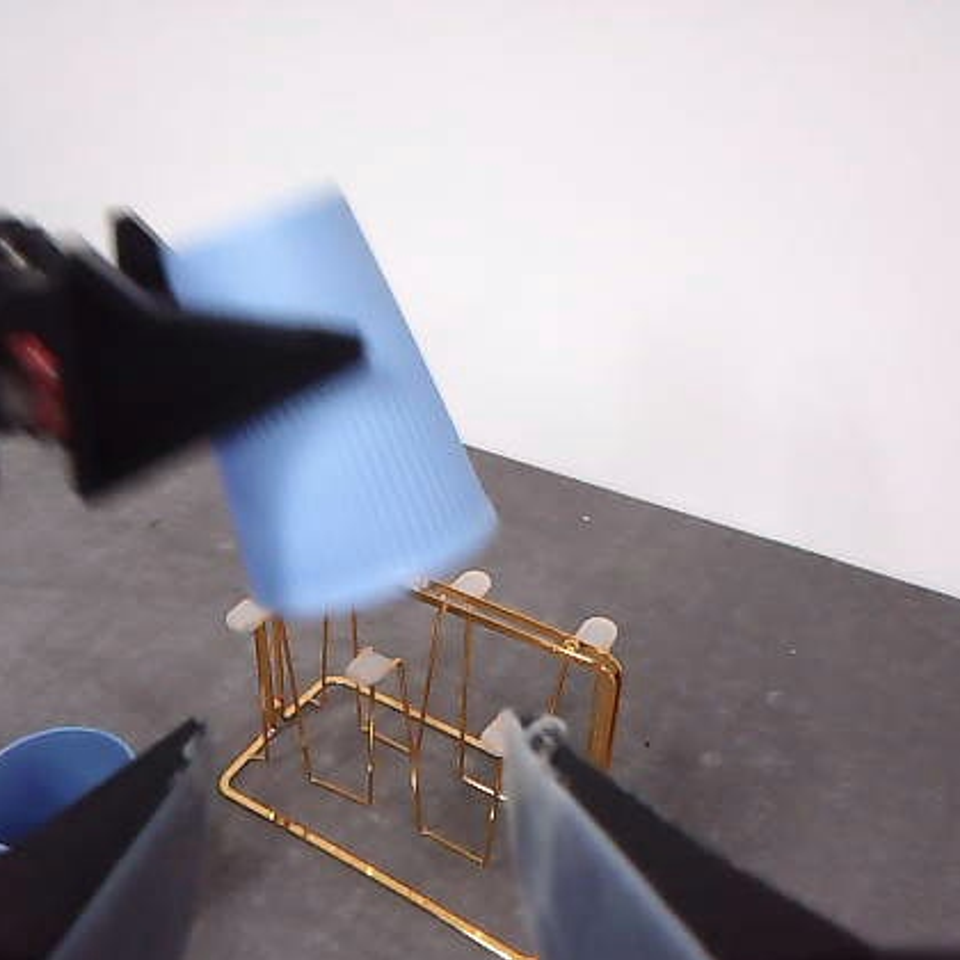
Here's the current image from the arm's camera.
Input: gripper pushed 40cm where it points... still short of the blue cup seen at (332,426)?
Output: Nope
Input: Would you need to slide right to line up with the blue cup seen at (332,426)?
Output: Nope
